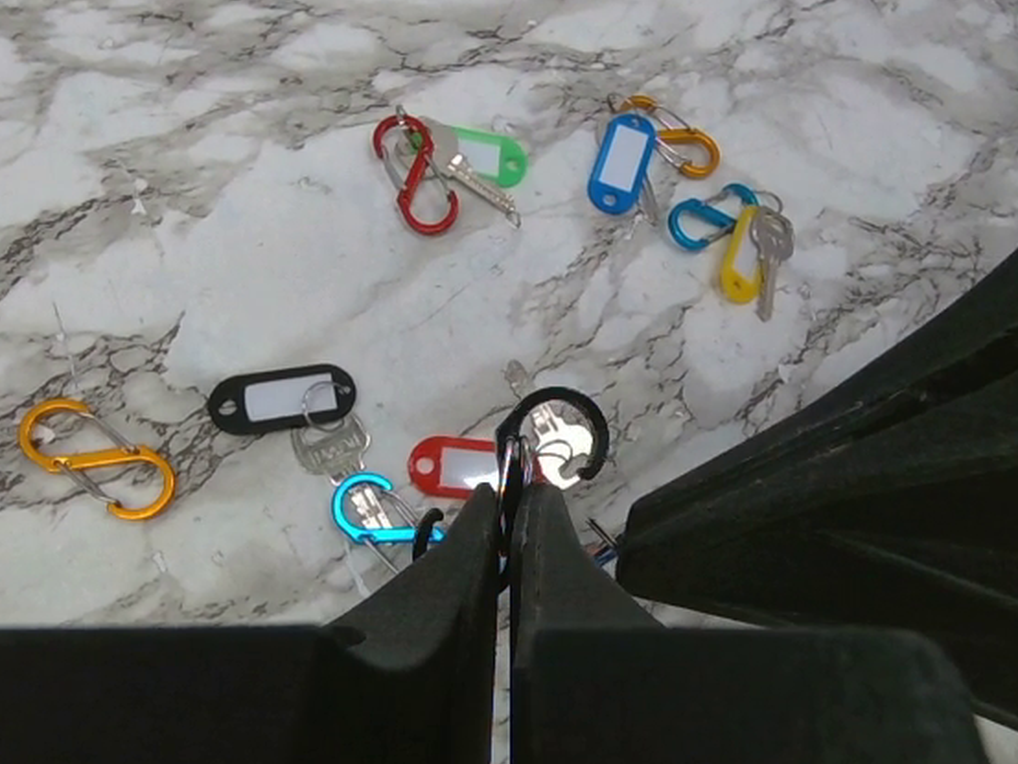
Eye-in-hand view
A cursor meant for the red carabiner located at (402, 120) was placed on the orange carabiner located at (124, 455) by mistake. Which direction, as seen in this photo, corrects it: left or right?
right
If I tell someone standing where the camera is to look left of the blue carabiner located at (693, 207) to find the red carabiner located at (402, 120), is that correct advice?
yes
